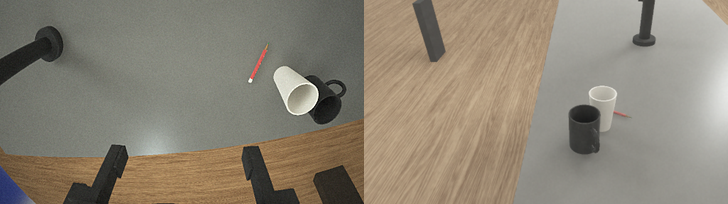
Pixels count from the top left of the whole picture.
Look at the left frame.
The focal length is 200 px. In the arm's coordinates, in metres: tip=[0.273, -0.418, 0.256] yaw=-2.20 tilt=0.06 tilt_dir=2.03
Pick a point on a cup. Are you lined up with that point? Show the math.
Cup: pixel (299, 95)
Spot straight below the gripper: (196, 44)
Error right in the image ≈ 0.220 m
Error up in the image ≈ -0.081 m
Image right, in the arm's axes = (cos(yaw), sin(yaw)) = (cos(-2.20), sin(-2.20)) = (-0.589, -0.808)
Image up, in the arm's axes = (-sin(yaw), cos(yaw)) = (0.808, -0.589)
Move = error right * image right + error up * image up = 0.220 * (-0.589, -0.808) + (-0.081) * (0.808, -0.589) = (-0.195, -0.130) m
Goal = tip + move = (0.273, -0.418) + (-0.195, -0.130) = (0.078, -0.548) m
Length of the move = sqrt((-0.195)^2 + (-0.130)^2) = 0.234 m
Lined up (within 0.02 m)? 0.234 >= 0.02, so no
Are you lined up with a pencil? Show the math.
Pencil: pixel (259, 64)
Spot straight below the gripper: (196, 44)
Error right in the image ≈ 0.133 m
Error up in the image ≈ -0.035 m
Image right, in the arm's axes = (cos(yaw), sin(yaw)) = (cos(-2.20), sin(-2.20)) = (-0.589, -0.808)
Image up, in the arm's axes = (-sin(yaw), cos(yaw)) = (0.808, -0.589)
Move = error right * image right + error up * image up = 0.133 * (-0.589, -0.808) + (-0.035) * (0.808, -0.589) = (-0.107, -0.087) m
Goal = tip + move = (0.273, -0.418) + (-0.107, -0.087) = (0.166, -0.505) m
Length of the move = sqrt((-0.107)^2 + (-0.087)^2) = 0.138 m
Lined up (within 0.02 m)? 0.138 >= 0.02, so no
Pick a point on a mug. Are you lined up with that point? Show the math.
Mug: pixel (328, 104)
Spot straight below the gripper: (196, 44)
Error right in the image ≈ 0.312 m
Error up in the image ≈ -0.106 m
Image right, in the arm's axes = (cos(yaw), sin(yaw)) = (cos(-2.20), sin(-2.20)) = (-0.589, -0.808)
Image up, in the arm's axes = (-sin(yaw), cos(yaw)) = (0.808, -0.589)
Move = error right * image right + error up * image up = 0.312 * (-0.589, -0.808) + (-0.106) * (0.808, -0.589) = (-0.269, -0.190) m
Goal = tip + move = (0.273, -0.418) + (-0.269, -0.190) = (0.004, -0.608) m
Length of the move = sqrt((-0.269)^2 + (-0.190)^2) = 0.329 m
Lined up (within 0.02 m)? 0.329 >= 0.02, so no
